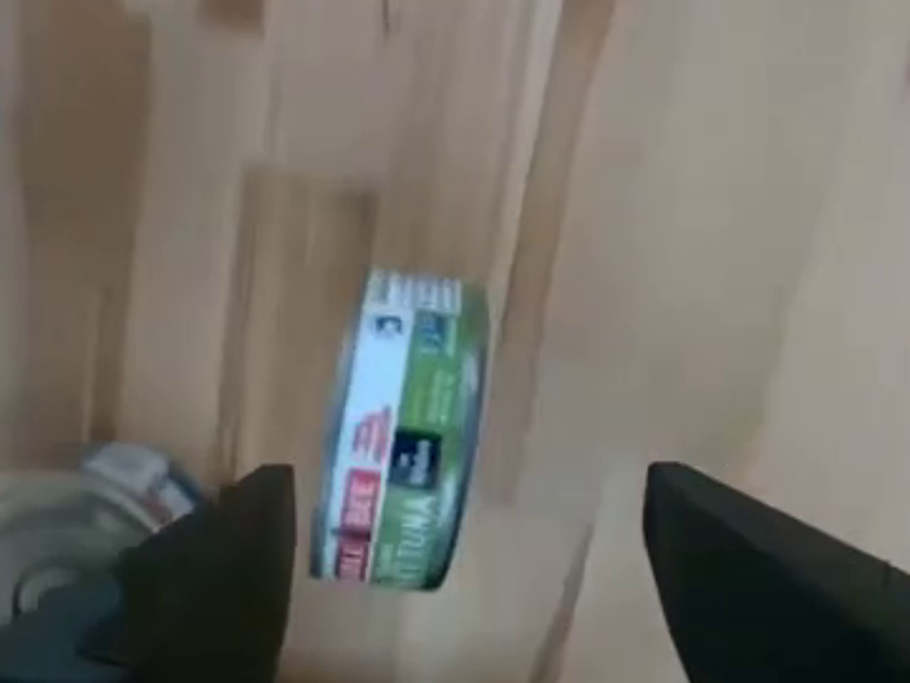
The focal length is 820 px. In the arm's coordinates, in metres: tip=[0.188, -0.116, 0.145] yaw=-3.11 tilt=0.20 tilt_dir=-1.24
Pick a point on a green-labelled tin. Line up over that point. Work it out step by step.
Green-labelled tin: at (407, 437)
Spot straight below the gripper: (473, 400)
Offset right in the image: about -0.013 m
Offset up in the image: about -0.007 m
Image right, in the arm's axes = (cos(yaw), sin(yaw)) = (cos(-3.11), sin(-3.11)) = (-1.000, -0.032)
Image up, in the arm's axes = (-sin(yaw), cos(yaw)) = (0.032, -1.000)
Move = offset right * image right + offset up * image up = -0.013 * (-1.000, -0.032) + (-0.007) * (0.032, -1.000) = (0.013, 0.007) m
Goal = tip + move = (0.188, -0.116) + (0.013, 0.007) = (0.201, -0.109) m
Length of the move = sqrt(0.013^2 + 0.007^2) = 0.015 m
Lined up before moving (within 0.02 m)? 0.015 < 0.02, so yes
